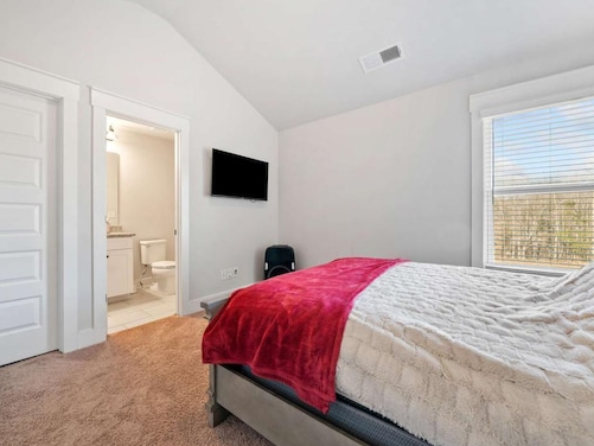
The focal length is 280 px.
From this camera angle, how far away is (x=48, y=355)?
81.6 inches

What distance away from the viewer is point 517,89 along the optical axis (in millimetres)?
2539

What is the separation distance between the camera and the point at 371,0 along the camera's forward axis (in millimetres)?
2293

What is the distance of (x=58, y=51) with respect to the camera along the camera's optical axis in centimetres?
207

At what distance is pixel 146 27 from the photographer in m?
2.59

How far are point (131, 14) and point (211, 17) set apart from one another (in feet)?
2.44

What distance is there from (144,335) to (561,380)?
110 inches

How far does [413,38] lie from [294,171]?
2031 mm

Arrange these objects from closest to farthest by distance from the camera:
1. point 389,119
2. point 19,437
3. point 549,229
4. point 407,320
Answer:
point 407,320 < point 19,437 < point 549,229 < point 389,119

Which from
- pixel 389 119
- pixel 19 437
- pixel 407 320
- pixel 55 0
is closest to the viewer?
pixel 407 320

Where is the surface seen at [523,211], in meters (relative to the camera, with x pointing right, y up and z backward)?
(2.03, 0.11, -2.63)

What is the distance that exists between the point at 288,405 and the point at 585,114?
3.10 m

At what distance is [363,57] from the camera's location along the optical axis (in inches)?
109

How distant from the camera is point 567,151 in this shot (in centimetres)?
244

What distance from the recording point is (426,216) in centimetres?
299

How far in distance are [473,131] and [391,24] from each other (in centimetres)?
124

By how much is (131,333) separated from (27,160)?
1679mm

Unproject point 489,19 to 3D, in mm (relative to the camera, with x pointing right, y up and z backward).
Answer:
(1509, 1618, -2270)

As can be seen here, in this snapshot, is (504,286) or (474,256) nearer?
(504,286)

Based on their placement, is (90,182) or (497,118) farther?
(497,118)

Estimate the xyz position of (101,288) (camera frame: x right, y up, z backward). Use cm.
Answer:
(-174, -58, -234)

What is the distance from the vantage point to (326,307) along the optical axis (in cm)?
117

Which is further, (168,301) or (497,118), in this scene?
(168,301)
